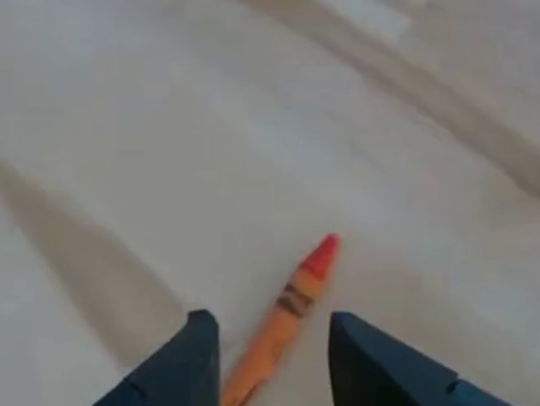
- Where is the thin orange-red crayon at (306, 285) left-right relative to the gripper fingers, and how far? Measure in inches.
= right by 0.4
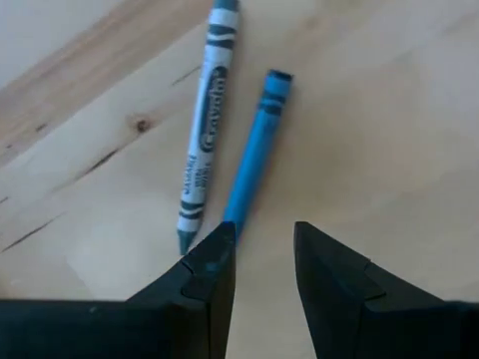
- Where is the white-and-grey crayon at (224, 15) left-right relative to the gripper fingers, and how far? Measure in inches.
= left by 0.6
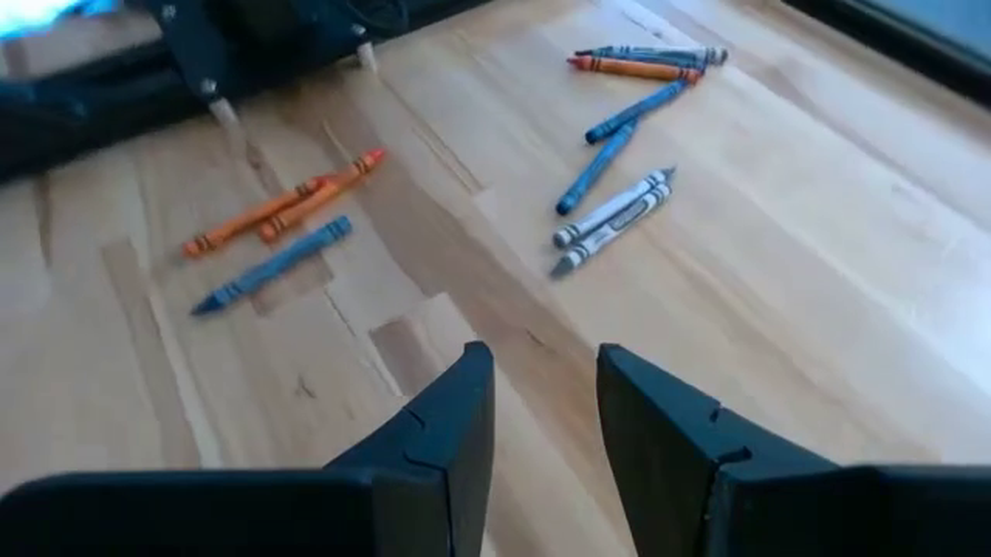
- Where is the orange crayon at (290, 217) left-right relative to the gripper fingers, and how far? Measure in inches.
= left by 5.2
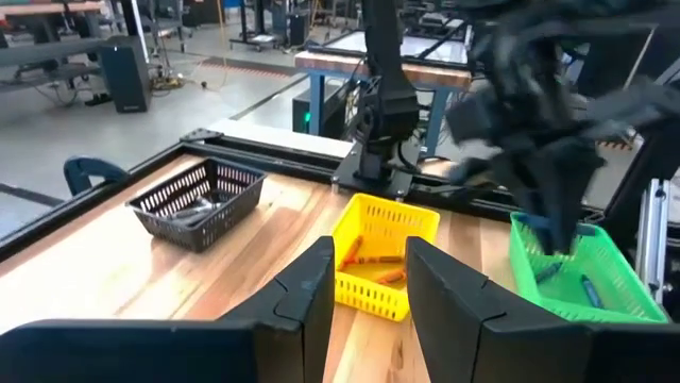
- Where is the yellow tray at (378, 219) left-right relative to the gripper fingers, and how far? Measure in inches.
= right by 1.5
